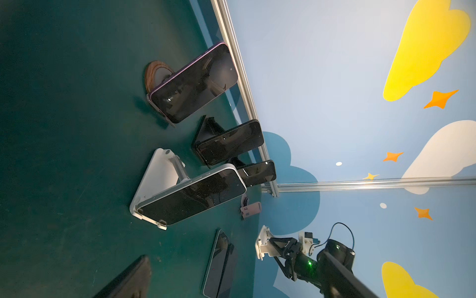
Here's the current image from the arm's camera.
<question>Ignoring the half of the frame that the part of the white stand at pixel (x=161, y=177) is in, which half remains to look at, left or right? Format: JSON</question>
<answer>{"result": "right"}</answer>
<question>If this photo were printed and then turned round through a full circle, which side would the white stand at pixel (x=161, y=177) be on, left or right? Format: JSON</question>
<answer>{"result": "left"}</answer>
